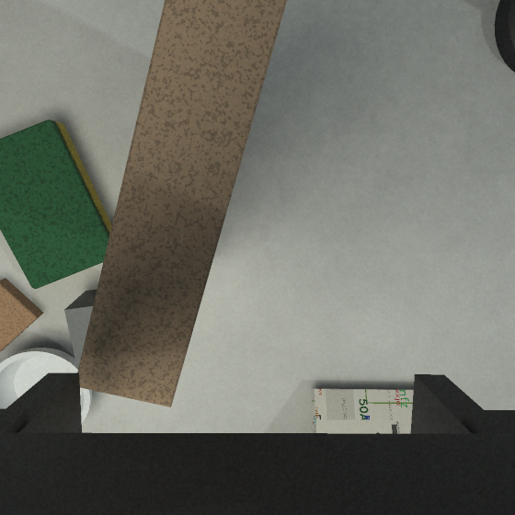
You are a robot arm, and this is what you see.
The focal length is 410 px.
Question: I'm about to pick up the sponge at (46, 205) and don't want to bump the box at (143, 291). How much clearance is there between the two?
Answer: 3.3 cm

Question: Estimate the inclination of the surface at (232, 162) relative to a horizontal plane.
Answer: 1 degree

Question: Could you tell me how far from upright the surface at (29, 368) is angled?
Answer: 90 degrees

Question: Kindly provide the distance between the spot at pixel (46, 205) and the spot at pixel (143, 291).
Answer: 22.1 cm

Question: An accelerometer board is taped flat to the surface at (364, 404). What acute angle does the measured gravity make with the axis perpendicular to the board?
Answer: 32 degrees

